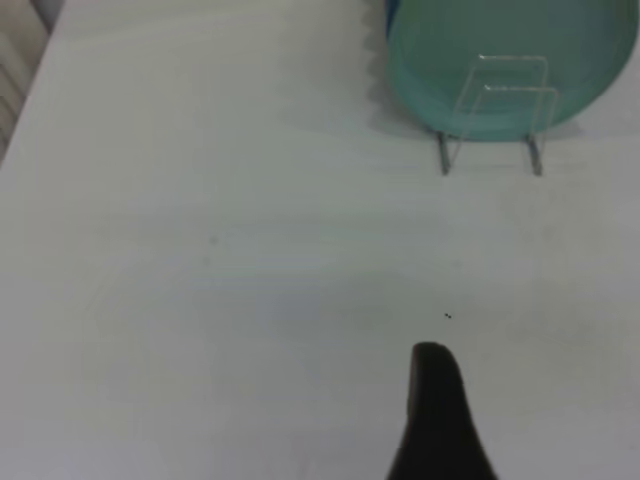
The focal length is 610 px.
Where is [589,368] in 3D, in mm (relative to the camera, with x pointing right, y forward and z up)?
(199, 470, -92)

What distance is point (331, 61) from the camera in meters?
0.63

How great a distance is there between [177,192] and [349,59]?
0.739 feet

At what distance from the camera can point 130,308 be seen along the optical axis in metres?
0.50

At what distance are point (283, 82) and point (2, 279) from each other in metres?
0.31

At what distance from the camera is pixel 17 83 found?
2.127 ft

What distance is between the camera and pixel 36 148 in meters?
0.58

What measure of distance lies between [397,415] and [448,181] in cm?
21.8

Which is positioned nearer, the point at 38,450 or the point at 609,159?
the point at 38,450

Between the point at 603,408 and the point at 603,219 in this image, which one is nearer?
the point at 603,408

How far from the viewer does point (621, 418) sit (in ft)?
1.48

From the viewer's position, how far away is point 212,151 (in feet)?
1.88

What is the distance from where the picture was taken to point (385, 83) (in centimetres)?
61.1

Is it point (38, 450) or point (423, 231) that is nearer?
point (38, 450)

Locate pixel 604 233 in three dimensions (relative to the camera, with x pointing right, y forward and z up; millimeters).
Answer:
(236, 526, 12)

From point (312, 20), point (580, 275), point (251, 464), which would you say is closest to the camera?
point (251, 464)

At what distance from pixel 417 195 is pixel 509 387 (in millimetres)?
183

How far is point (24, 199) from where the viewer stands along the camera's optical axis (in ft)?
1.81

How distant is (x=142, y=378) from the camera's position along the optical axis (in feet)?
1.55

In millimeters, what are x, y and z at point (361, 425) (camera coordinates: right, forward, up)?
(25, 452, -131)

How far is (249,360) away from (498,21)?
13.44 inches

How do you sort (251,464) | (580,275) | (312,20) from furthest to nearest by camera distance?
(312,20) > (580,275) > (251,464)

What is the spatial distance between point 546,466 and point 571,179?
25.4cm
